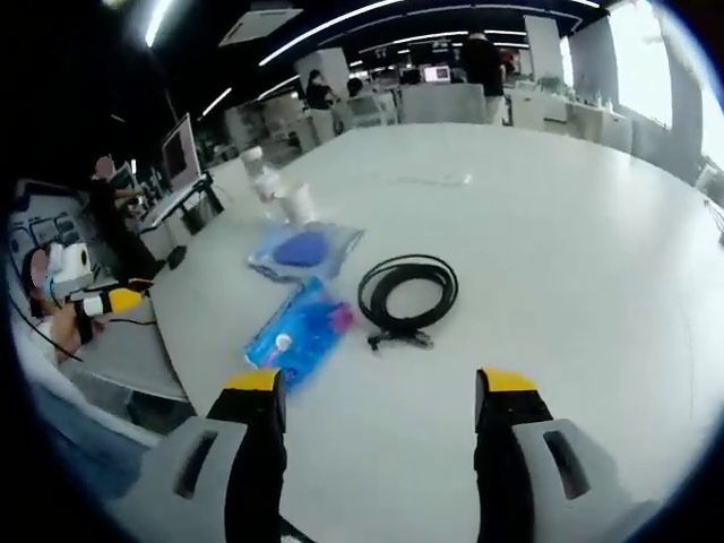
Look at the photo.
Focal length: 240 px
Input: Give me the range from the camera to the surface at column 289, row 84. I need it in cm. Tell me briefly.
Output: The camera is separated from the surface at column 289, row 84 by 380.5 centimetres.
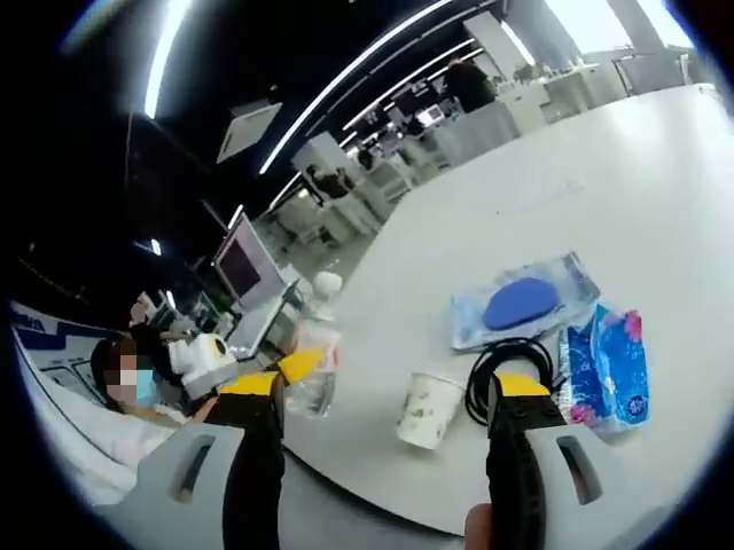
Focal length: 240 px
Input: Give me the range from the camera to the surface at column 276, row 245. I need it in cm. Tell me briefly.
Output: The camera is separated from the surface at column 276, row 245 by 503.3 centimetres.
